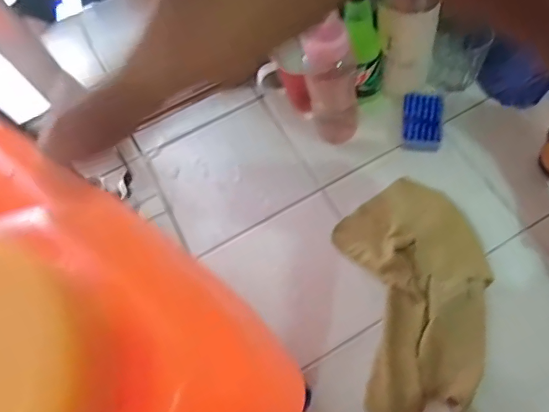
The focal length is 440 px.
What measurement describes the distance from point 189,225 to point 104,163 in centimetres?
15.5

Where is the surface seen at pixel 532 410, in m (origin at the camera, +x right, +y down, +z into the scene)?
(0.323, 0.258, 0.501)

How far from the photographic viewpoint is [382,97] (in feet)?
2.23

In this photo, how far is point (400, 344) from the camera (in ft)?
1.63

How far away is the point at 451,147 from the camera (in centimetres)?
61.0

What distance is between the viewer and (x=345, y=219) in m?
0.60

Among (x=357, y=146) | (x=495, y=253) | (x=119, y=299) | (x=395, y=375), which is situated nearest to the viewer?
(x=119, y=299)

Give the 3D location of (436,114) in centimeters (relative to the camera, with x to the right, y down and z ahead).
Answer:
(24.5, -13.9, 63.7)

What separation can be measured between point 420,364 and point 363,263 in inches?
5.53

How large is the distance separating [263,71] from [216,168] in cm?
16.3

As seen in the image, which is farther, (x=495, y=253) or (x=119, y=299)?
(x=495, y=253)

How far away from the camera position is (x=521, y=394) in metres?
0.51

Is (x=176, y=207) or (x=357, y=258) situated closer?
(x=357, y=258)

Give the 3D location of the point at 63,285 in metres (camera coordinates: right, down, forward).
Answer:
(-0.072, 0.028, 0.167)

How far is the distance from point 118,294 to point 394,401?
398 millimetres

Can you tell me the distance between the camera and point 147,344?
180 millimetres

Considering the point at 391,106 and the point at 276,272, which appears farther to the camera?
the point at 391,106

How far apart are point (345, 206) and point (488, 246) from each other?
0.21m

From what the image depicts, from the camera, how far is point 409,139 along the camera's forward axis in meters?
0.63

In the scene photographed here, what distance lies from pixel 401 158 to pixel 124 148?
447 millimetres

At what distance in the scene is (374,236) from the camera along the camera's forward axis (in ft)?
1.90

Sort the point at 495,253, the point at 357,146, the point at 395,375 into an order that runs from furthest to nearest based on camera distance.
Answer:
the point at 357,146 → the point at 495,253 → the point at 395,375

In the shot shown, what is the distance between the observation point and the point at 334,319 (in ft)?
1.84
